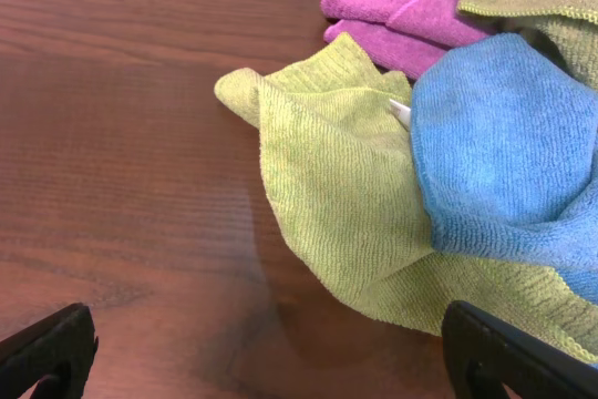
In gripper coordinates, the offset from the fingertips to the blue cloth near column 517, row 162 is 13 centimeters to the right, 1 centimeter up and 10 centimeters forward.
